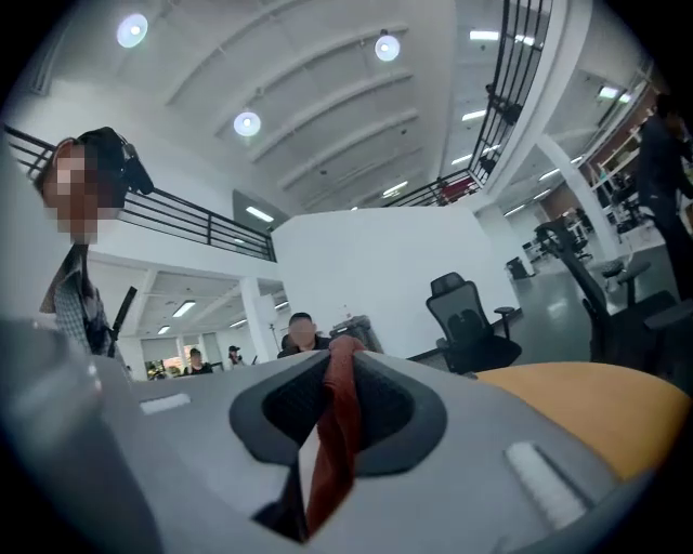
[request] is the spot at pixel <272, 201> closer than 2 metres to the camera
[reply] no
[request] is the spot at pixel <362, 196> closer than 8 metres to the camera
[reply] yes
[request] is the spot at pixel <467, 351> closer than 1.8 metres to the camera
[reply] yes
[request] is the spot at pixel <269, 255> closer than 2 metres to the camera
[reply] no
